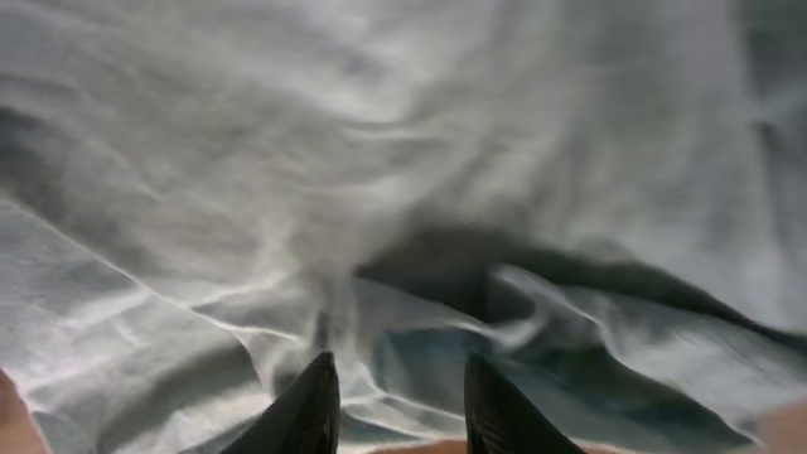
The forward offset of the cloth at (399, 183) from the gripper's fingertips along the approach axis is 0.023 metres.
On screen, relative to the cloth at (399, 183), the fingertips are lower.
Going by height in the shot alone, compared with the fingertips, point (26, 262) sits higher.
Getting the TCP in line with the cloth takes 0.001 metres to the left and 0.038 metres up.
